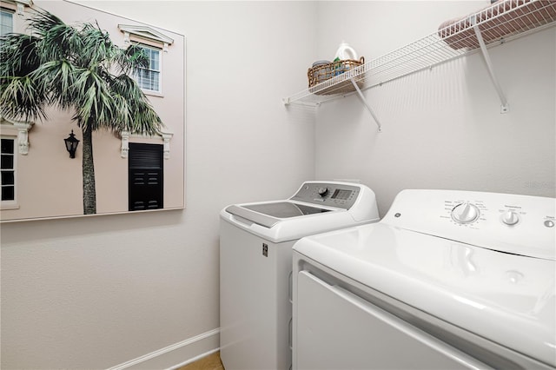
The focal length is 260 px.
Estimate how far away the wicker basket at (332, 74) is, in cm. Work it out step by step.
Edges: (307, 80), (364, 73)
Real size ≈ 35.7 cm
Apparent size = √((364 − 307)² + (80 − 73)²) = 57 px
Depth = focal length × real size / apparent size = 260 × 35.7 / 57 = 162.8 cm
